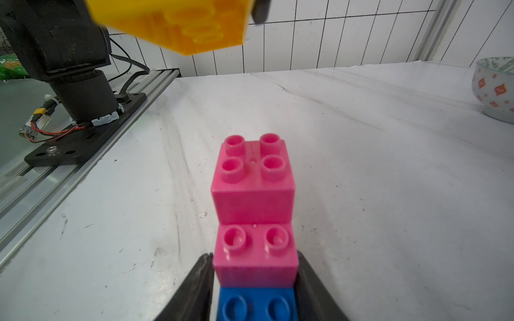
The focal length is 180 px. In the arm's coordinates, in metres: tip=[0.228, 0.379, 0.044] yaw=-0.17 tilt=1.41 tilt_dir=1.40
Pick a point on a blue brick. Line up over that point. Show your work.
Blue brick: pixel (245, 304)
Going straight down, the gripper lands at: (250, 263)
Error right in the image ≈ -0.002 m
Error up in the image ≈ -0.021 m
Image right, in the arm's axes = (cos(yaw), sin(yaw)) = (cos(-0.17), sin(-0.17)) = (0.986, -0.169)
Image up, in the arm's axes = (-sin(yaw), cos(yaw)) = (0.169, 0.986)
Move = error right · image right + error up · image up = -0.002 · (0.986, -0.169) + (-0.021) · (0.169, 0.986) = (-0.006, -0.020) m
Target = tip + move = (0.228, 0.379) + (-0.006, -0.020) = (0.222, 0.359) m
Length of the move = √((-0.006)² + (-0.020)²) = 0.021 m
Lined up already (within 0.02 m)? 0.021 ≥ 0.02, so no
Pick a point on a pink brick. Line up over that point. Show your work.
Pink brick: pixel (256, 256)
Going straight down, the gripper lands at: (250, 263)
Error right in the image ≈ 0.002 m
Error up in the image ≈ -0.010 m (as if seen from straight overhead; perspective puts the point's pixel above the landing spot)
Image right, in the arm's axes = (cos(yaw), sin(yaw)) = (cos(-0.17), sin(-0.17)) = (0.986, -0.169)
Image up, in the arm's axes = (-sin(yaw), cos(yaw)) = (0.169, 0.986)
Move = error right · image right + error up · image up = 0.002 · (0.986, -0.169) + (-0.010) · (0.169, 0.986) = (0.000, -0.010) m
Target = tip + move = (0.228, 0.379) + (0.000, -0.010) = (0.228, 0.369) m
Length of the move = √(0.000² + (-0.010)²) = 0.010 m
Lined up already (within 0.02 m)? 0.010 < 0.02, so yes
